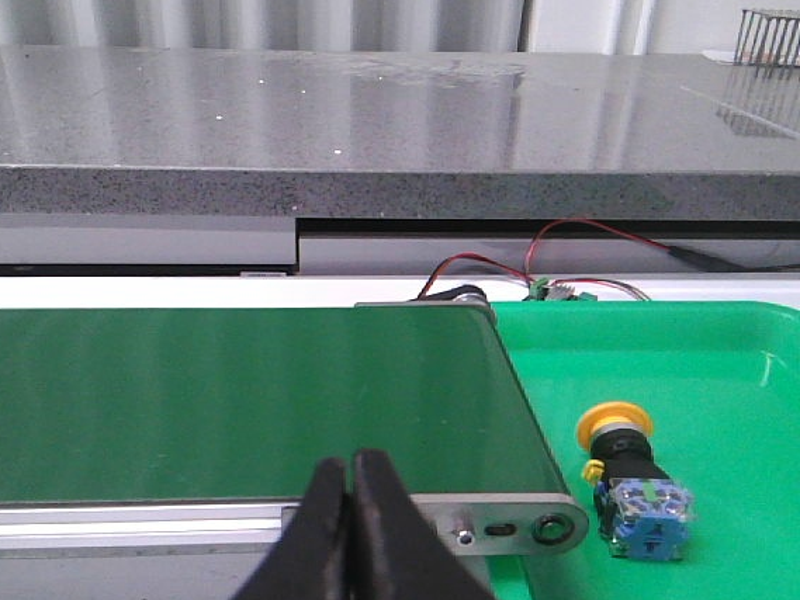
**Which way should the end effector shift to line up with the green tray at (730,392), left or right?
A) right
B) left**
A

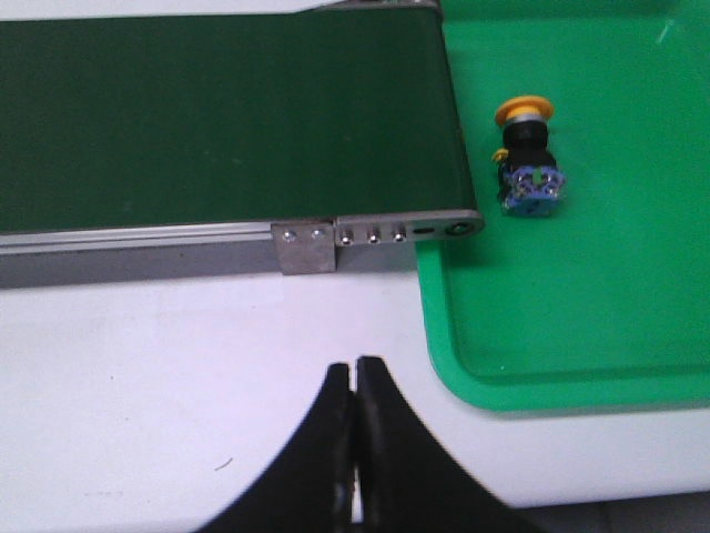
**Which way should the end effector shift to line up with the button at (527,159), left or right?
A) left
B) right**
B

